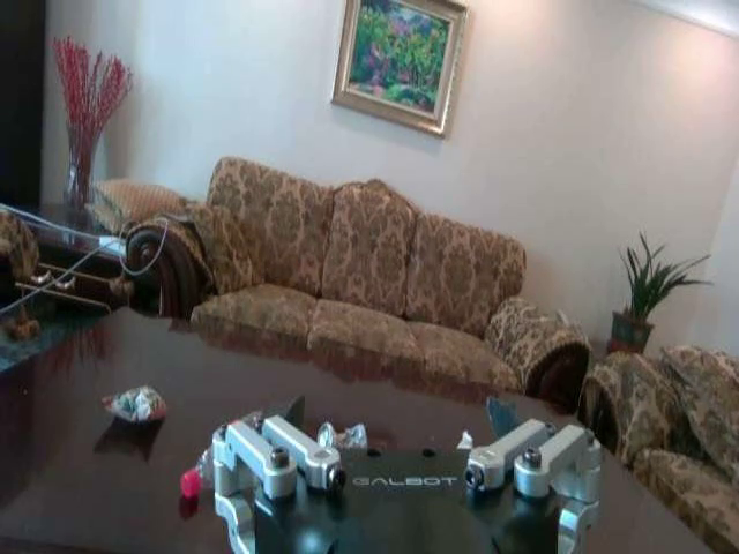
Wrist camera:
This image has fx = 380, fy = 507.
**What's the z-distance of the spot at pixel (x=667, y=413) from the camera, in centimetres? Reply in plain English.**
From the viewpoint of this photo, the spot at pixel (x=667, y=413) is 157.5cm away.

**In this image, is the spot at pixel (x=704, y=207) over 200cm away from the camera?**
Yep.

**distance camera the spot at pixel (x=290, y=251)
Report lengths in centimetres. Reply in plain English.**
The depth of the spot at pixel (x=290, y=251) is 228.8cm.

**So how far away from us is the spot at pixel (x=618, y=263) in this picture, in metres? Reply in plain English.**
From where the picture was taken, the spot at pixel (x=618, y=263) is about 2.836m away.

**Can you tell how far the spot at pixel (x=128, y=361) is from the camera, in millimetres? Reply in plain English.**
The distance from the camera to the spot at pixel (x=128, y=361) is 1008mm.

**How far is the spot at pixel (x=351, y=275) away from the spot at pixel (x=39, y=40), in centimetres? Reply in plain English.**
The distance separating the spot at pixel (x=351, y=275) and the spot at pixel (x=39, y=40) is roughly 219.1cm.

